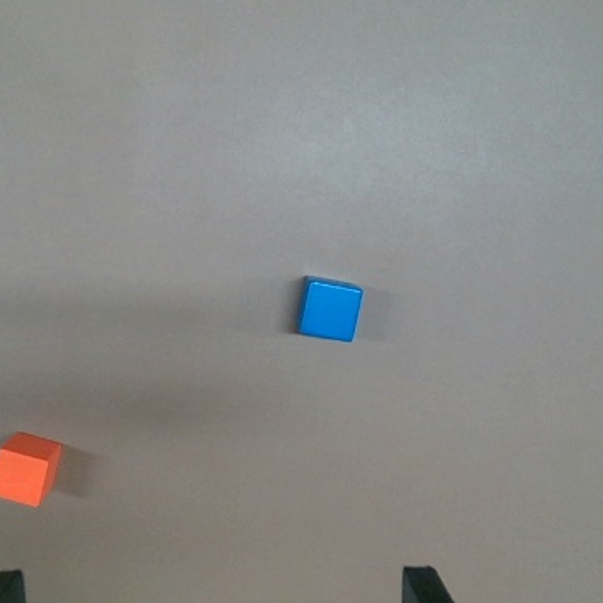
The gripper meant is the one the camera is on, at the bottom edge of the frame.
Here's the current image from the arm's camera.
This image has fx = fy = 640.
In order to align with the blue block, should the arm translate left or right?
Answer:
right
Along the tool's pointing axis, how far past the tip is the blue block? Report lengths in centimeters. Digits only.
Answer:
42.5
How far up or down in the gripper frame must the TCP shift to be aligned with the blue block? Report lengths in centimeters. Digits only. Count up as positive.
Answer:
5.0
